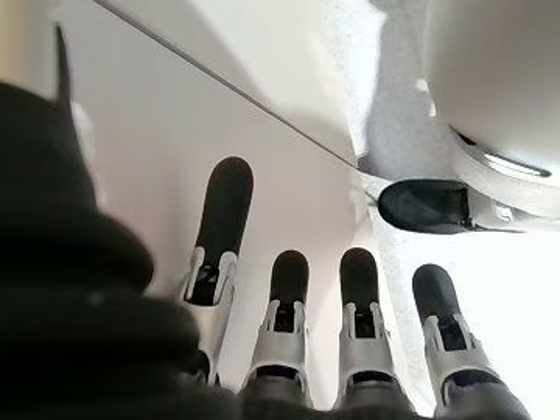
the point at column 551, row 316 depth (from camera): 56.9 centimetres
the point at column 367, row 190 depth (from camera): 62.6 centimetres
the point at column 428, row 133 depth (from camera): 60.9 centimetres
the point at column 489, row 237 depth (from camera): 58.7 centimetres
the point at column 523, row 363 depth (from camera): 58.1 centimetres
